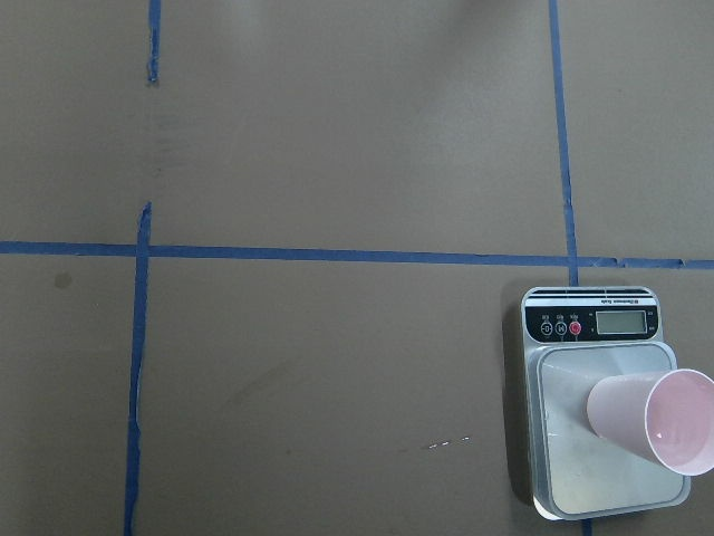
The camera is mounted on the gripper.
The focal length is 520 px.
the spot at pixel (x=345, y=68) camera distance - 49.1 centimetres
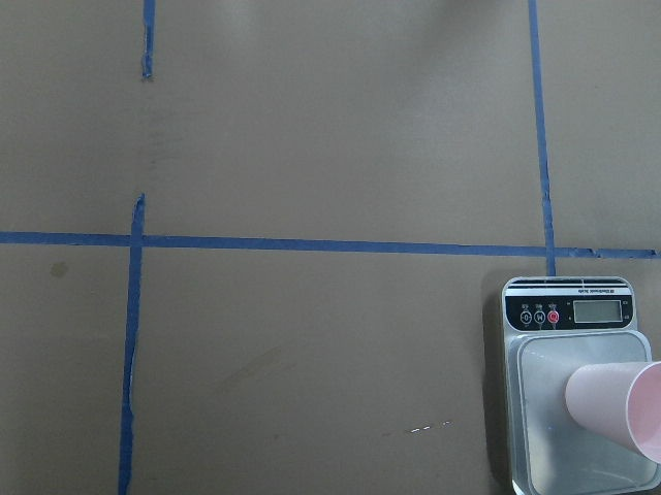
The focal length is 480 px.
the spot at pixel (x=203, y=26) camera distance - 44.9 centimetres
